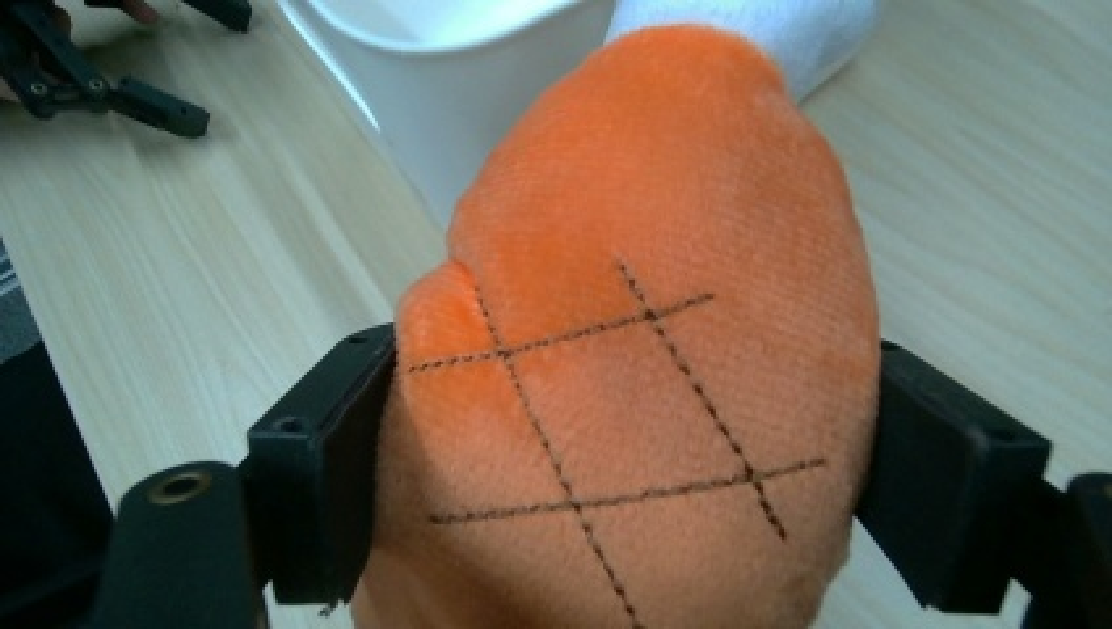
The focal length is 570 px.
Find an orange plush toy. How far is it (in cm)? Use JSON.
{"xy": [628, 438], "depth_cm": 6.2}
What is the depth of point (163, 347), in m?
0.274
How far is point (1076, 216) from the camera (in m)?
0.261
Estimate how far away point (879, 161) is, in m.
0.280
